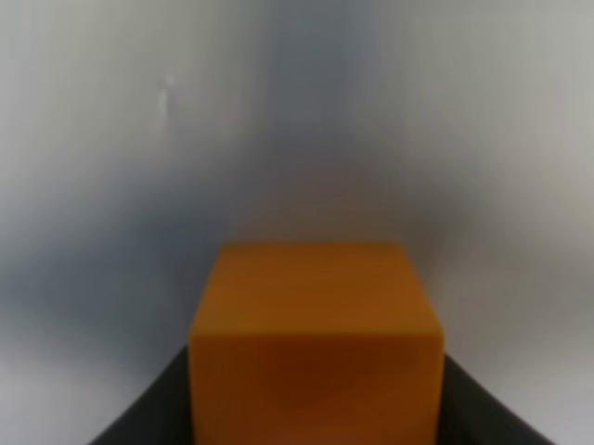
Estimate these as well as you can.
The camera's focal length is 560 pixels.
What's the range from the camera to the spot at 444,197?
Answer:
About 5.0 inches from the camera.
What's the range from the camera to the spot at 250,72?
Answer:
About 4.6 inches from the camera.
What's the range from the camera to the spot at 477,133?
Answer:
About 4.8 inches from the camera.
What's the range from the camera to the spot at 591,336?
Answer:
About 5.5 inches from the camera.
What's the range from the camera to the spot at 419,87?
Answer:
About 4.7 inches from the camera.
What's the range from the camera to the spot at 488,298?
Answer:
About 5.3 inches from the camera.
